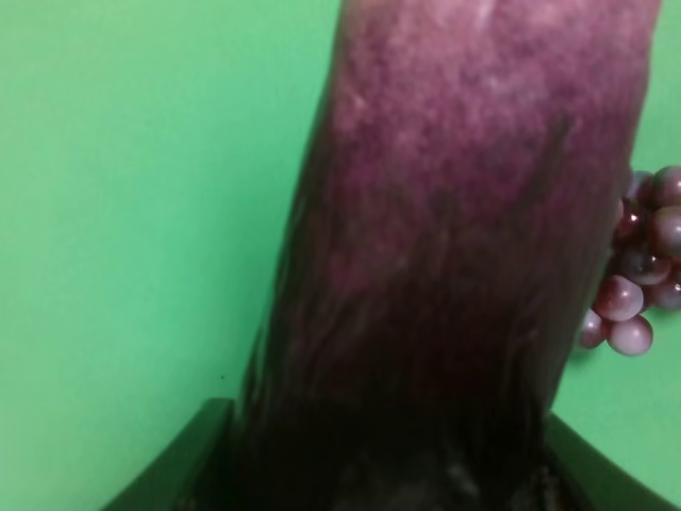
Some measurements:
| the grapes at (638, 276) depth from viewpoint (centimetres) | 26.7 |
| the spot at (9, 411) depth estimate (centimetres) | 30.1 |
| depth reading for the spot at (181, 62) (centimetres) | 27.5 |
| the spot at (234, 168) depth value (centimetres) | 28.8 |
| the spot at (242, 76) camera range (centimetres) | 27.9 |
